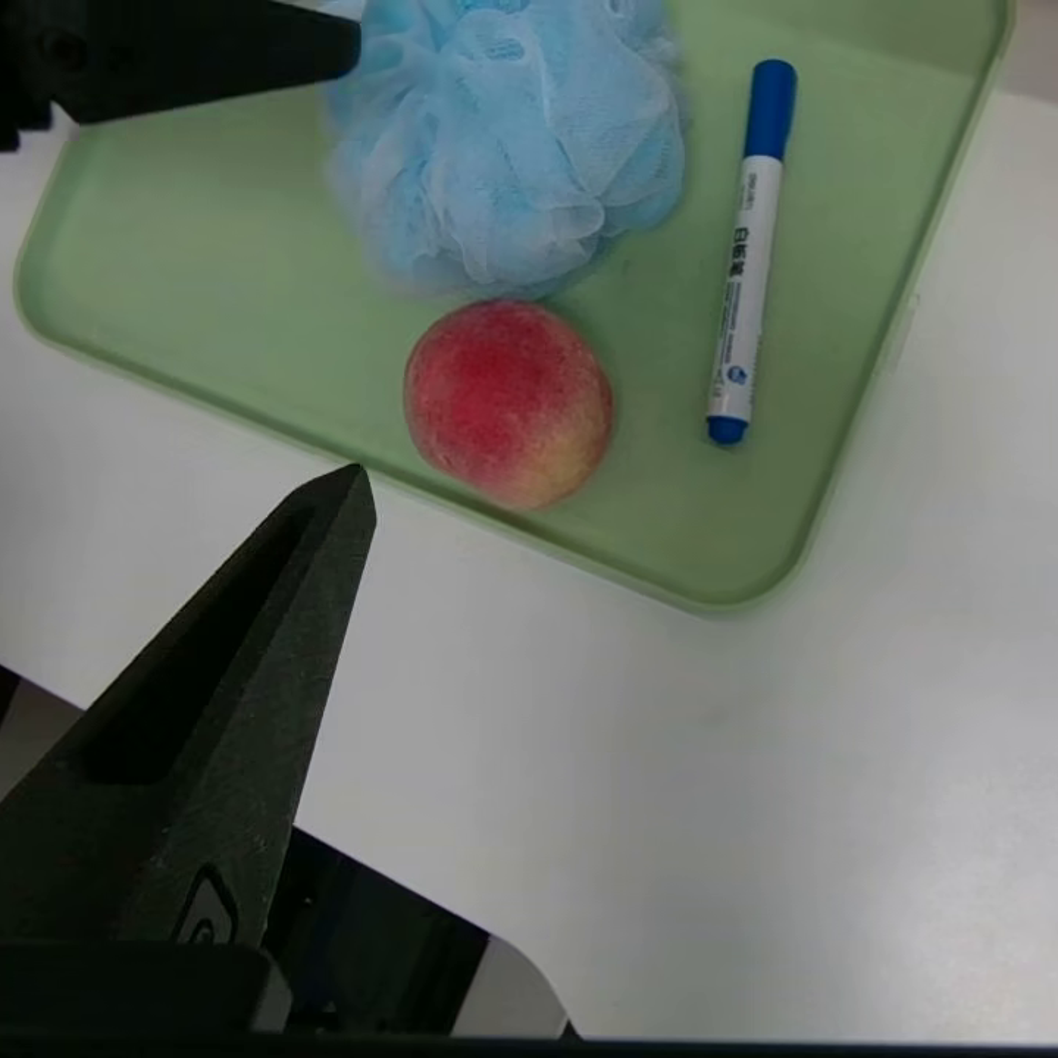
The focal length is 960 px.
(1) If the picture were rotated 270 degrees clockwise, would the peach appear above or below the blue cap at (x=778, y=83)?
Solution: Below
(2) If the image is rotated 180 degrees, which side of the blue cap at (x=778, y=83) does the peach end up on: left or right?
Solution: Right
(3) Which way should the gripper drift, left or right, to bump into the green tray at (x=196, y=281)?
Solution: Left
